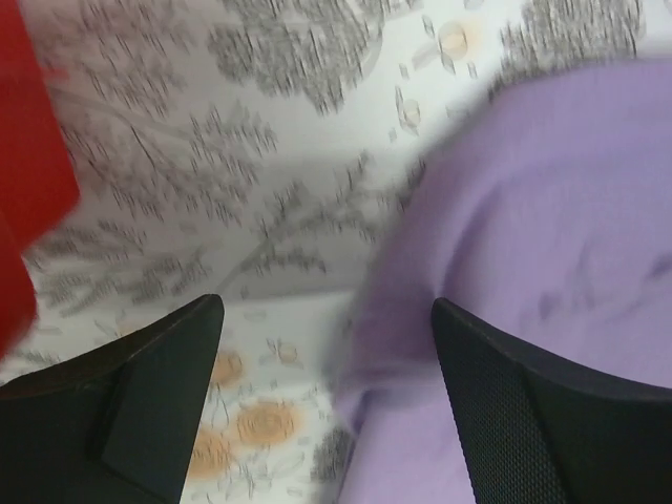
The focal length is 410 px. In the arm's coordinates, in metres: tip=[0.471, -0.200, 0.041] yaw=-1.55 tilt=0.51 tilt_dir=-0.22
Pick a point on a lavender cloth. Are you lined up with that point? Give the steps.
Lavender cloth: at (538, 225)
Where the gripper would land: (318, 283)
Error right in the picture ≈ 0.080 m
Error up in the picture ≈ 0.027 m
Picture right, in the arm's axes = (cos(yaw), sin(yaw)) = (cos(-1.55), sin(-1.55)) = (0.021, -1.000)
Picture up, in the arm's axes = (-sin(yaw), cos(yaw)) = (1.000, 0.021)
Move = error right × picture right + error up × picture up = 0.080 × (0.021, -1.000) + 0.027 × (1.000, 0.021) = (0.029, -0.079) m
Target = tip + move = (0.471, -0.200) + (0.029, -0.079) = (0.500, -0.279) m
Length of the move = √(0.029² + (-0.079)²) = 0.084 m
Lined up (within 0.02 m)? 0.084 ≥ 0.02, so no
